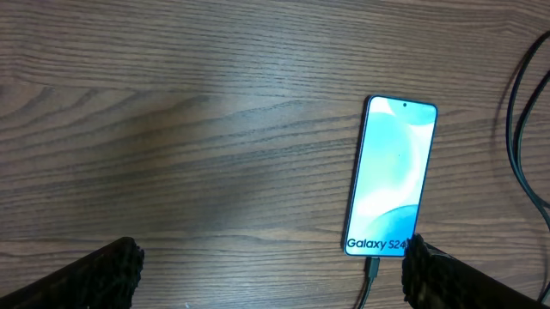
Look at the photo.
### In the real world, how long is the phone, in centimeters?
15.5 centimetres

